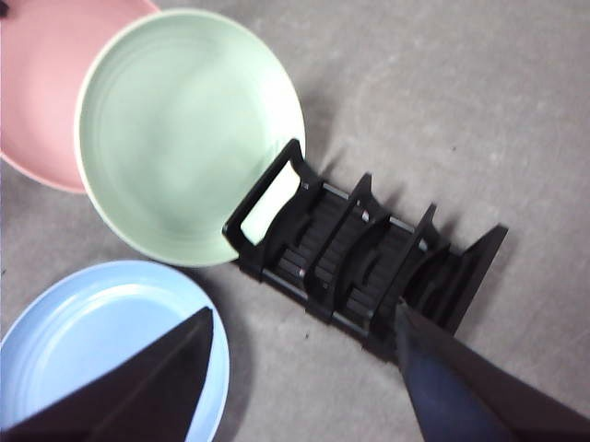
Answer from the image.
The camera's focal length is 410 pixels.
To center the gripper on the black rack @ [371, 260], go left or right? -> right
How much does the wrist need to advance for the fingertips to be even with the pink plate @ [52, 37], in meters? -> 0.306
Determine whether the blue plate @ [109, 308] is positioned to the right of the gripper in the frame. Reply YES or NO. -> NO
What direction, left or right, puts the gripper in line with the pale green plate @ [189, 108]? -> left
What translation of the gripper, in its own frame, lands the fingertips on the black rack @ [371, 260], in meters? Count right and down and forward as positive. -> 0.061, 0.093, 0.223
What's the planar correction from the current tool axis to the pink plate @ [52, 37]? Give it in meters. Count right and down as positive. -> -0.226, -0.090
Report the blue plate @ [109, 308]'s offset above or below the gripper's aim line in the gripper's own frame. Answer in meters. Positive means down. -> 0.138
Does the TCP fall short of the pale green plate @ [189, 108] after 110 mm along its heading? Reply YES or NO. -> YES
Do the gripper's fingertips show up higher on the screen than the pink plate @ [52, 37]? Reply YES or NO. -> NO
